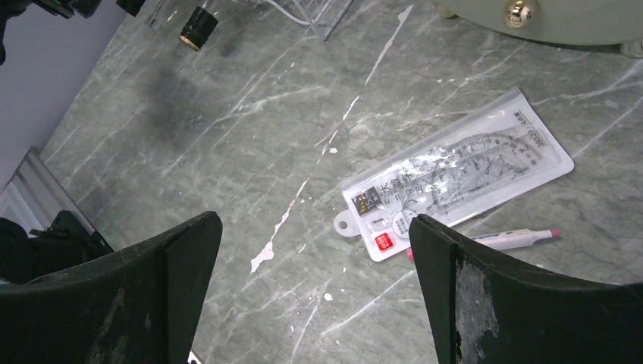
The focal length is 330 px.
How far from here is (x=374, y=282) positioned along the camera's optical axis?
0.938 ft

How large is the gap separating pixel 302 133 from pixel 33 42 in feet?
1.674

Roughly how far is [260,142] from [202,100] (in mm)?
126

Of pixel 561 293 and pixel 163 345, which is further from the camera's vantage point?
pixel 163 345

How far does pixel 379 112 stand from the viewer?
0.328 metres

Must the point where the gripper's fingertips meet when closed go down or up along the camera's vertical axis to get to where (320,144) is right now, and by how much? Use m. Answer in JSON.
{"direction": "up", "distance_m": 0.057}

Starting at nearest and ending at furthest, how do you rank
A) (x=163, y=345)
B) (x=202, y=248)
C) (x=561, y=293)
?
(x=561, y=293) < (x=163, y=345) < (x=202, y=248)

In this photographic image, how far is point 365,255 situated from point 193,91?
0.329 metres

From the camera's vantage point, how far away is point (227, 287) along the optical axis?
13.63 inches

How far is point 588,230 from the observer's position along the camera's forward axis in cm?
23.5

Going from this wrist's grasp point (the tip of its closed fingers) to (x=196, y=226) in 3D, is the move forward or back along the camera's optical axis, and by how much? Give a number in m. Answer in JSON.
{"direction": "back", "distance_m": 0.025}

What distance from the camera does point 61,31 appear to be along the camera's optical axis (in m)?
0.546

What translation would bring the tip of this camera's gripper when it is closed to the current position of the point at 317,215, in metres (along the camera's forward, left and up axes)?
(0.176, 0.004, -0.016)

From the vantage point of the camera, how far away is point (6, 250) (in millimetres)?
341

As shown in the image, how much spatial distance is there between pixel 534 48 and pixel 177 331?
0.334m

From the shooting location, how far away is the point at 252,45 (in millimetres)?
429

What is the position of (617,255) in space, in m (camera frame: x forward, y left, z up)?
(0.225, -0.200, -0.052)

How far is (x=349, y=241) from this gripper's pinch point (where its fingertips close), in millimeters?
162

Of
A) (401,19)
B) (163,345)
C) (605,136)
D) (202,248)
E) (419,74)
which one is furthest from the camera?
(401,19)

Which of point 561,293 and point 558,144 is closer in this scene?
point 561,293

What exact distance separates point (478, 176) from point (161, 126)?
0.412 metres

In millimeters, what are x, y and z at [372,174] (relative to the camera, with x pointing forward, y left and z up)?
(311, -43, 6)

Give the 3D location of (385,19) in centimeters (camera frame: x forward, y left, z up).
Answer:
(35.5, -6.3, 17.4)

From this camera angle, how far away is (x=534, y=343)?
6.2 cm

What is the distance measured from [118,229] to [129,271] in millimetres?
430

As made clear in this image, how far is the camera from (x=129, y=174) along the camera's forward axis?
0.462m

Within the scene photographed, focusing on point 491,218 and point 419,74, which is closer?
point 491,218
